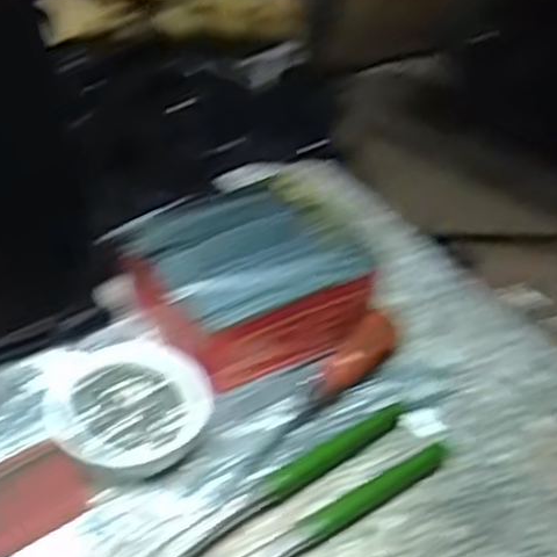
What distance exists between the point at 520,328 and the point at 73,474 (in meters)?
0.285

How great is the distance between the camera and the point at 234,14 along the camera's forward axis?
2.547 ft

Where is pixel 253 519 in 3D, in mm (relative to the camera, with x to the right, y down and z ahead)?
(-12, 116, 431)

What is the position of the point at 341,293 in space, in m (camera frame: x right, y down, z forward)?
(0.035, 0.010, 0.528)

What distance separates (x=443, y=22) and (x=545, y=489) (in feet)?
1.698

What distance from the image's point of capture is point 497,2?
32.86 inches

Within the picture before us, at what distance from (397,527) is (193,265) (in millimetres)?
180

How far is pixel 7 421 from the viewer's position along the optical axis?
458 mm

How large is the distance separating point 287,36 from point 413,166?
0.508 ft

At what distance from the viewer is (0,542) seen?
0.403 metres

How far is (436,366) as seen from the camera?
21.01 inches

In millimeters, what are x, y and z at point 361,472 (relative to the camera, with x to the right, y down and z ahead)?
(42, 100, 463)

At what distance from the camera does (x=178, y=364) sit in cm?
47.2

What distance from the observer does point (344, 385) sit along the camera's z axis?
50.0 cm

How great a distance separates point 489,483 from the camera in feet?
1.533

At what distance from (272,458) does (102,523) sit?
9.4 centimetres

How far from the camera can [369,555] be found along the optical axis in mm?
424

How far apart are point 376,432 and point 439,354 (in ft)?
0.237
